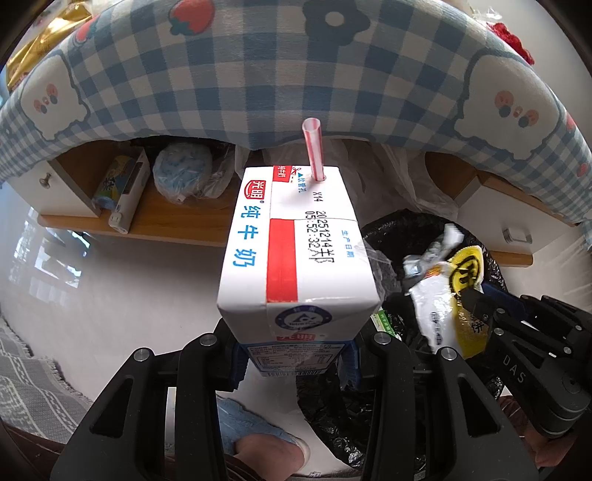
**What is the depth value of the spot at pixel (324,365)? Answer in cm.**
10.2 cm

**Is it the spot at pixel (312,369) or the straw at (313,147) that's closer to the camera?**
the straw at (313,147)

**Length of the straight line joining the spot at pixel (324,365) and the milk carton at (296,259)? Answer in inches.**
2.9 in

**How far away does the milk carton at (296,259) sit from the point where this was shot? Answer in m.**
0.059 m

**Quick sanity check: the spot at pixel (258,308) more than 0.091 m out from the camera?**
no

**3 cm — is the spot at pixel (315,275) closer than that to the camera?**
no

